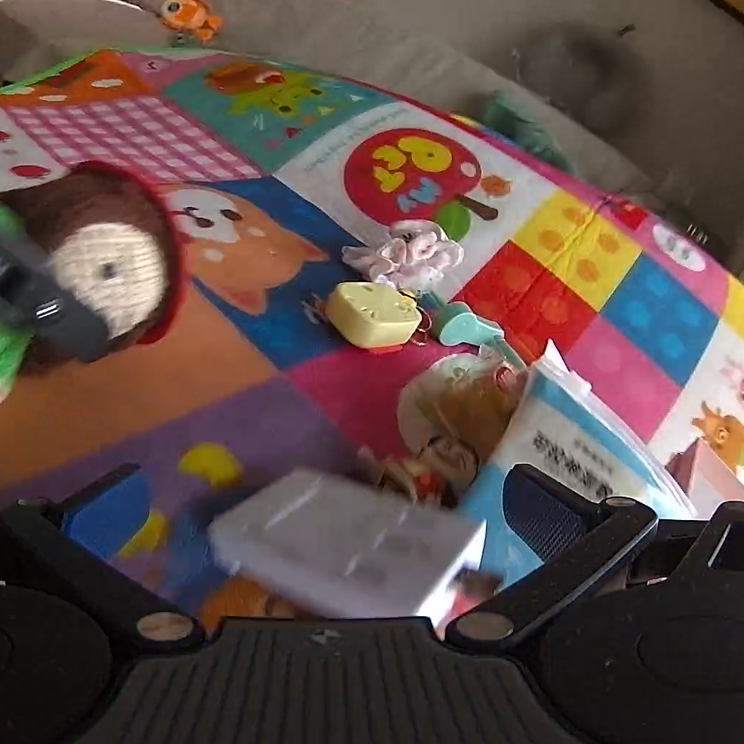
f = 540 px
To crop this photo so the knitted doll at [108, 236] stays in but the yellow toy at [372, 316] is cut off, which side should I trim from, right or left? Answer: right
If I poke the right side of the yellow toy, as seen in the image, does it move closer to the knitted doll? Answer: yes
